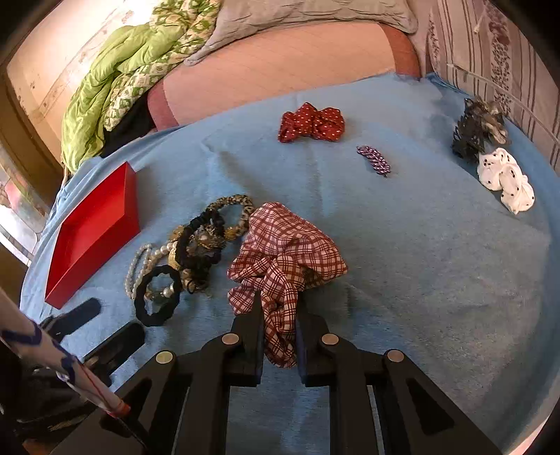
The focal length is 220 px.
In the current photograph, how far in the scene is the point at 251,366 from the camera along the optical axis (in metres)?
0.07

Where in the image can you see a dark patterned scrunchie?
(475,126)

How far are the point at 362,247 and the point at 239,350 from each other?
122 mm

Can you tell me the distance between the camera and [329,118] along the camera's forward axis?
9.27 inches

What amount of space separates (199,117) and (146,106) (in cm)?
22.2

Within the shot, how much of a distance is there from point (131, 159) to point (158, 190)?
0.890ft

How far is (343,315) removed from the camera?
0.13m

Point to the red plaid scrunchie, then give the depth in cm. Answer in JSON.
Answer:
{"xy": [286, 252], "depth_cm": 11.9}

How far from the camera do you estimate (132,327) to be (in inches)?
4.49

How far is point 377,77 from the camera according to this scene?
1.254 feet

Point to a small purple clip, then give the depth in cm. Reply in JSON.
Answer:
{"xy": [374, 161], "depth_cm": 20.2}

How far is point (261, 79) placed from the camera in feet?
1.40

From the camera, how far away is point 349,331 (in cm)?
12.2

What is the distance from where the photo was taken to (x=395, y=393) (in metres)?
0.05

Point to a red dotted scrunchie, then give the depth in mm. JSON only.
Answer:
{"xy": [311, 123], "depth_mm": 240}

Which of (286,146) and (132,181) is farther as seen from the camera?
(132,181)

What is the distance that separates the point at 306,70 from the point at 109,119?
0.64m

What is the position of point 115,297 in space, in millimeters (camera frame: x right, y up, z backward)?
(-189, -66, -194)

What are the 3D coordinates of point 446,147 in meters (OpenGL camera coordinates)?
(0.221, 0.122, -0.194)

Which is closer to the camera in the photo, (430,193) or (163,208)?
(430,193)

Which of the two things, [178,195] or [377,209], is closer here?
[377,209]
